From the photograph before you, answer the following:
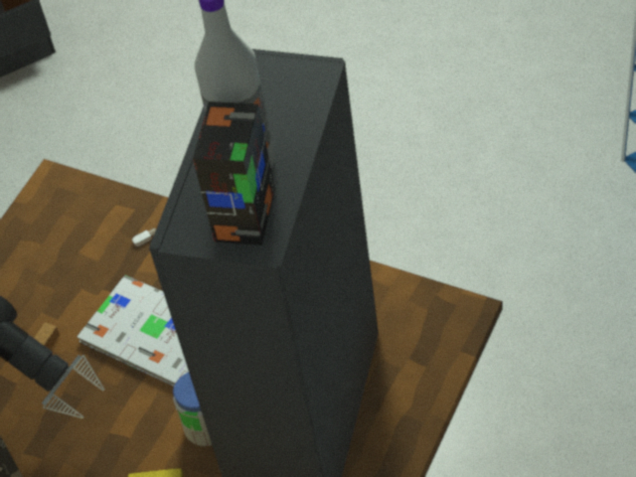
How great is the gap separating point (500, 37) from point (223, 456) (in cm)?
203.6

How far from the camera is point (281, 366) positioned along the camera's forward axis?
6.588 feet

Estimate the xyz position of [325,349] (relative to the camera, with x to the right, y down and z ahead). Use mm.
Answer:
(11, 163, 2145)

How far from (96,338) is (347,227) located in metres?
0.631

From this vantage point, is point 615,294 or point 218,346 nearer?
point 218,346

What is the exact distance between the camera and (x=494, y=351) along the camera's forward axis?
337.6 cm

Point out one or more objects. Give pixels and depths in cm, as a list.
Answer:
- book (137, 331): 259.7 cm

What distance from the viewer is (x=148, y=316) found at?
2614 millimetres

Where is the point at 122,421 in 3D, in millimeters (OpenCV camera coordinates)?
(-335, 314, 2505)

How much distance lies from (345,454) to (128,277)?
0.553 m

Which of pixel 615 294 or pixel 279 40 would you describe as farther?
pixel 279 40

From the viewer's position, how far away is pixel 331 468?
2304 mm

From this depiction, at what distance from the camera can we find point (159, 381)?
254.8 cm

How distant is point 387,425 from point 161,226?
72.9 centimetres

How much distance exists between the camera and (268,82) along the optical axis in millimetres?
2015

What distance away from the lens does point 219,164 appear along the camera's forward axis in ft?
5.663

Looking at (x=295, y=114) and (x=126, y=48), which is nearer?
(x=295, y=114)

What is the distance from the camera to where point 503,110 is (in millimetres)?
3824
